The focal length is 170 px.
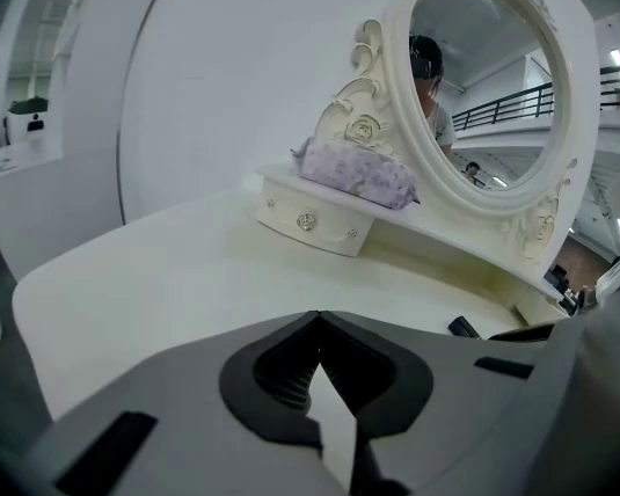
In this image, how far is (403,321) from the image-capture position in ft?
0.594

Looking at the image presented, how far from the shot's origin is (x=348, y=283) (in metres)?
0.215

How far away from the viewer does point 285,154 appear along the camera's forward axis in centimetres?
32.8

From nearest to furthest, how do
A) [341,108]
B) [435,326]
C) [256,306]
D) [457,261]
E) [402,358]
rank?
1. [402,358]
2. [256,306]
3. [435,326]
4. [341,108]
5. [457,261]

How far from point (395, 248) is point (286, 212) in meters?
0.240

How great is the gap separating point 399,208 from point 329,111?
0.676ft

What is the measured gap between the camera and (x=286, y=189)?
0.225 m

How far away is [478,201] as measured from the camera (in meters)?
0.250

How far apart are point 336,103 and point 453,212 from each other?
309 millimetres

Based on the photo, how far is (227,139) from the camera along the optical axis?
32.4cm

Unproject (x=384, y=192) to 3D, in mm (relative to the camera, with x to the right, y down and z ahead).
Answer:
(96, -70, 207)

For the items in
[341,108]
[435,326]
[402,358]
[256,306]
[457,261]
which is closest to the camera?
[402,358]

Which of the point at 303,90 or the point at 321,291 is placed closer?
the point at 321,291

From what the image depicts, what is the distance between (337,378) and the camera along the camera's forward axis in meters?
0.092

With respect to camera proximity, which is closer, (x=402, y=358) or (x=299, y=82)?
(x=402, y=358)

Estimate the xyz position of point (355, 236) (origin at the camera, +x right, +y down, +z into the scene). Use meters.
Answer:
(0.064, -0.015, 0.242)

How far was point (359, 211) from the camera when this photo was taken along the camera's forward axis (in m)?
0.210

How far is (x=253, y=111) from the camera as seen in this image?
0.290 metres

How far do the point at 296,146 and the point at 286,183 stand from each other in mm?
158

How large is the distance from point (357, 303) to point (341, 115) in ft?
0.968

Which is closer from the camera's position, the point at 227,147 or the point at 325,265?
the point at 325,265

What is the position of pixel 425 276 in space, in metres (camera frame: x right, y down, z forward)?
(0.206, 0.055, 0.279)

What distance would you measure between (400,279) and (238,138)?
0.417 m
